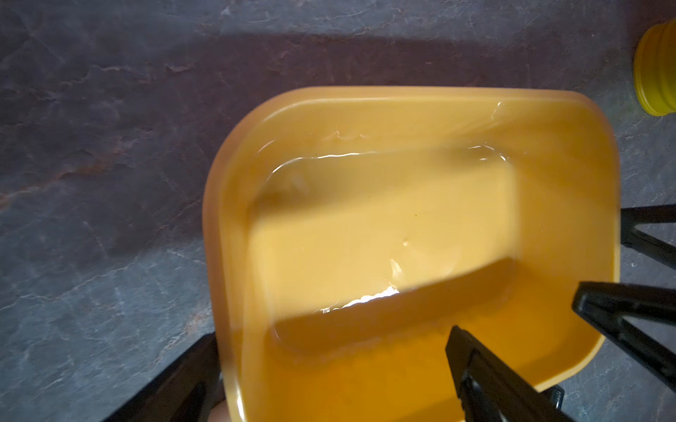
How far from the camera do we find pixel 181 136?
0.460 feet

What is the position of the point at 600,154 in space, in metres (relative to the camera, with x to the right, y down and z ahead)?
(0.171, -0.033, 0.153)

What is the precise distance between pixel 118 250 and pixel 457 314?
24.3 centimetres

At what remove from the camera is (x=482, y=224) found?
0.204 meters

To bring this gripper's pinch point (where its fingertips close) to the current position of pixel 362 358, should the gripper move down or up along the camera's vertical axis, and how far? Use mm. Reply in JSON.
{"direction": "down", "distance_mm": 48}

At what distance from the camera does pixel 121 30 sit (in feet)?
0.426

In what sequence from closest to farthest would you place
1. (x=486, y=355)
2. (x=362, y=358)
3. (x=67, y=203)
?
(x=486, y=355) → (x=67, y=203) → (x=362, y=358)

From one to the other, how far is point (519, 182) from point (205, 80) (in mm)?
251

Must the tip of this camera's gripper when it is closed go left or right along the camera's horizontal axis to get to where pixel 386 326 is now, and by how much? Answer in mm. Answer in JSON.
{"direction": "right", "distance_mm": 38}

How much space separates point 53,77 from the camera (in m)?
0.123

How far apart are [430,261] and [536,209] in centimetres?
10.0

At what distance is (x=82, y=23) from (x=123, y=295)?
0.139m

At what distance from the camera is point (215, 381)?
90 mm

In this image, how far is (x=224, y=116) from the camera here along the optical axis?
0.480ft

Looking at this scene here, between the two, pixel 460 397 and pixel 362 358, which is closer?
pixel 460 397

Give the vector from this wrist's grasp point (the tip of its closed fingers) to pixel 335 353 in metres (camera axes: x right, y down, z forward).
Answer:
(0.000, 0.045, 0.073)

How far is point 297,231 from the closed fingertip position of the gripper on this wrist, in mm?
77

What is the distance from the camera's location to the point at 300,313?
162 mm

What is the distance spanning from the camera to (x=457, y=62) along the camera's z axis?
19.2 cm

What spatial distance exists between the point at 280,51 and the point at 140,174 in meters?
0.110

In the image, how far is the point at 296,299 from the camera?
0.528 feet

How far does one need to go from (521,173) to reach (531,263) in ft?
0.244

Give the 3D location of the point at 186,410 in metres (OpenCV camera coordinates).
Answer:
(-0.050, 0.063, 0.079)

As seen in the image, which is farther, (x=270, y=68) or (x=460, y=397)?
(x=270, y=68)

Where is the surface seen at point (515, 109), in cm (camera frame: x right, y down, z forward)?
(10.5, -5.4, 13.8)

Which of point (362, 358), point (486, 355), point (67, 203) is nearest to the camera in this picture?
point (486, 355)

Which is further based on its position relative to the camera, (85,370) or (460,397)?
(85,370)
